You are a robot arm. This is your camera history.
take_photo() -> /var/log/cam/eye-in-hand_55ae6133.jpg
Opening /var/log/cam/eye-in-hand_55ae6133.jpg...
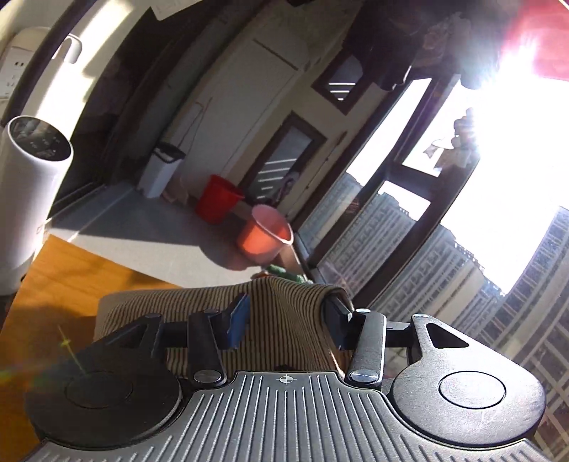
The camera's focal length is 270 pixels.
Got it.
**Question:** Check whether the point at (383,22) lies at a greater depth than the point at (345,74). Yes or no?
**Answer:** No.

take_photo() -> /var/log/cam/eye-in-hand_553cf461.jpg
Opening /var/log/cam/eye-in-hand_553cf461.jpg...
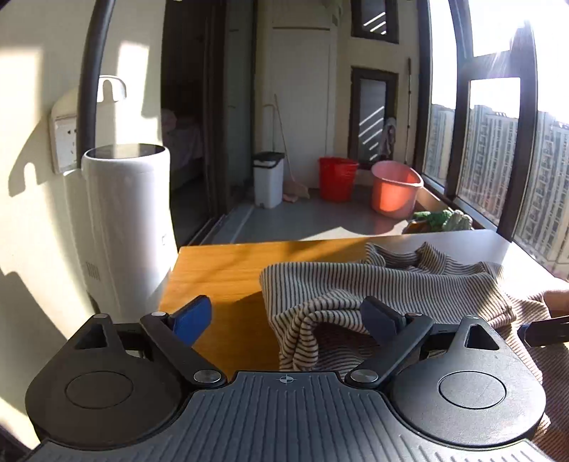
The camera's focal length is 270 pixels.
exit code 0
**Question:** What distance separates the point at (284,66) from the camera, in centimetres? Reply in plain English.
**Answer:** Roughly 188 cm from the viewpoint.

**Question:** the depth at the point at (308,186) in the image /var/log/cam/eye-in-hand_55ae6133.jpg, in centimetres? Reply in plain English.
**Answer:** It's about 243 cm away.

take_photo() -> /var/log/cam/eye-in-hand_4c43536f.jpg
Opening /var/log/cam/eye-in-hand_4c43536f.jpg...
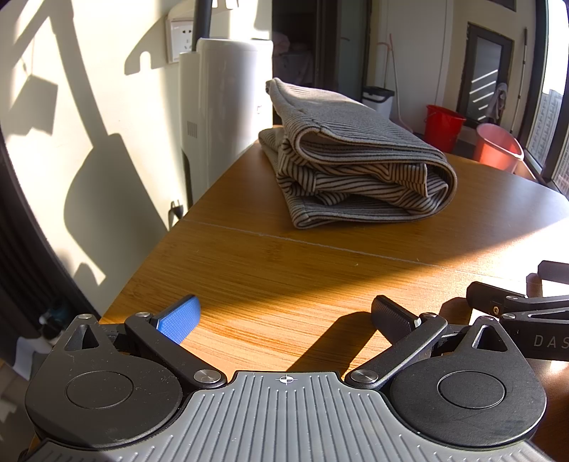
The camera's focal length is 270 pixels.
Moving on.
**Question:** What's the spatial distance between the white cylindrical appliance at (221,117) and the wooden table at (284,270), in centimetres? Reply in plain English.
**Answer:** The distance is about 21 cm.

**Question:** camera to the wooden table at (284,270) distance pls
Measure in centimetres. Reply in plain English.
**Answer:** Its depth is about 15 cm.

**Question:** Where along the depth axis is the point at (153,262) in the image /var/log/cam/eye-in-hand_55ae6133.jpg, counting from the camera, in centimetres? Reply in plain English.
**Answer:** Looks like 124 cm.

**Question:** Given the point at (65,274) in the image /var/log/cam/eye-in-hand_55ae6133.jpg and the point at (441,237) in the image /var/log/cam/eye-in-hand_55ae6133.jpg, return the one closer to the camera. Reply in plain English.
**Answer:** It's the point at (65,274) in the image /var/log/cam/eye-in-hand_55ae6133.jpg.

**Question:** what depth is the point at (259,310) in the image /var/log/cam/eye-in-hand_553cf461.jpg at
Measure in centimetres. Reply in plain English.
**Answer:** Close to 25 cm.

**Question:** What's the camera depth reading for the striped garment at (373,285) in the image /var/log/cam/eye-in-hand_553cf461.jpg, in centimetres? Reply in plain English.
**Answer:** I'd say 20 cm.

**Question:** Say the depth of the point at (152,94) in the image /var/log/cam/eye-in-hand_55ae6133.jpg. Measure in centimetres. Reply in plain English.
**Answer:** Looks like 113 cm.

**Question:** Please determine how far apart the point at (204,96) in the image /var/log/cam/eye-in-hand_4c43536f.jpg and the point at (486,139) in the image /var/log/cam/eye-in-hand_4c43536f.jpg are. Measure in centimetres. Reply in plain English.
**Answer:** The distance is about 198 cm.

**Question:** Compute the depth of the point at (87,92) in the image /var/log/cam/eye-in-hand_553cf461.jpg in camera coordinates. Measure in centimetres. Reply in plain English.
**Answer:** Somewhere near 20 cm.

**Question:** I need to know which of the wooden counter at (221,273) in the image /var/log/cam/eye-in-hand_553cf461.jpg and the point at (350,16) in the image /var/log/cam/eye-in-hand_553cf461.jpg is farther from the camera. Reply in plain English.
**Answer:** The point at (350,16) in the image /var/log/cam/eye-in-hand_553cf461.jpg sits farther back.

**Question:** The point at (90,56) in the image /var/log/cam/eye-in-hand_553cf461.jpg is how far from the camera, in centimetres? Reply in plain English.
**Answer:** It's 18 cm away.

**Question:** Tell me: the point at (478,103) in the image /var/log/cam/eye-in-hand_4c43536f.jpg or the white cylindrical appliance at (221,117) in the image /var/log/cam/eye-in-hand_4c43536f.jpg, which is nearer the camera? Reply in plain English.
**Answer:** The white cylindrical appliance at (221,117) in the image /var/log/cam/eye-in-hand_4c43536f.jpg is closest.

